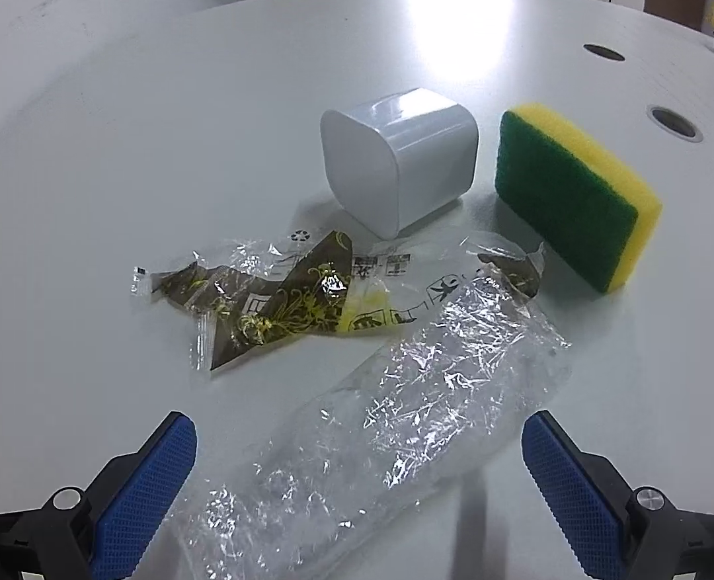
Query: Is the spot at [49, 161] set back farther from the camera than the spot at [82, 255]?
[A] No
[B] Yes
Result: B
Query: Is the spot at [291, 137] set back farther from the camera than the spot at [594, 475]?
[A] Yes
[B] No
Result: A
Query: Is the spot at [640, 30] set back farther from the camera than the spot at [77, 340]?
[A] Yes
[B] No
Result: A
Query: What is the depth value of the spot at [574, 297]?
[A] 110 mm
[B] 173 mm
Result: B
Query: How far does the spot at [574, 297] sit from the spot at [291, 137]?
[A] 106 mm
[B] 222 mm
Result: B
